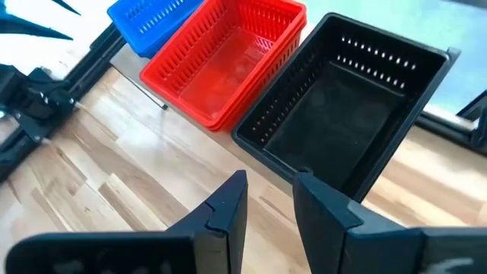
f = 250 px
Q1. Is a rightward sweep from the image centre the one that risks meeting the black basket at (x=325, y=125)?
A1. Yes

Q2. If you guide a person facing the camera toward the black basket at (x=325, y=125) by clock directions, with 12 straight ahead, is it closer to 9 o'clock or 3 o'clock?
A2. 9 o'clock

